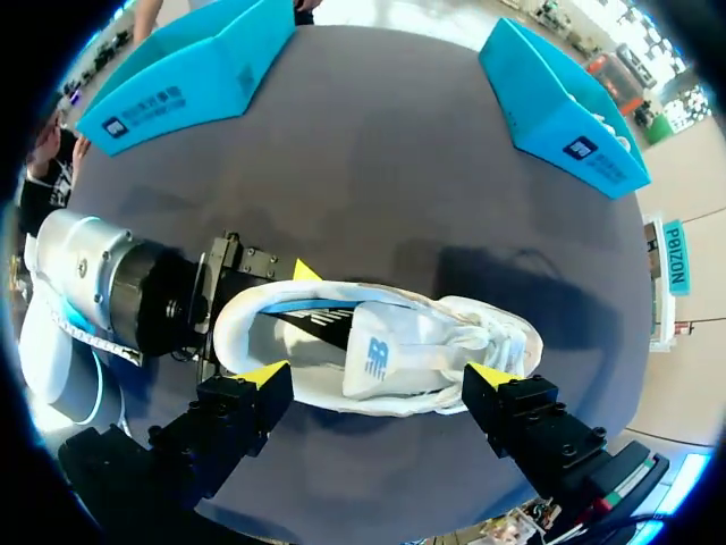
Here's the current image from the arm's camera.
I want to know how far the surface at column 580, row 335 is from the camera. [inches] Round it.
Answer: ~11 in
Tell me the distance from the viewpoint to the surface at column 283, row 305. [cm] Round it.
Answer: ~14 cm
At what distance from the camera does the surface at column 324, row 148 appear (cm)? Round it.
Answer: ~24 cm
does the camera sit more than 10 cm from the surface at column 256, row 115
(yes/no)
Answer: yes
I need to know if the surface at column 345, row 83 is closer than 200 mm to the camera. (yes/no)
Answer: no
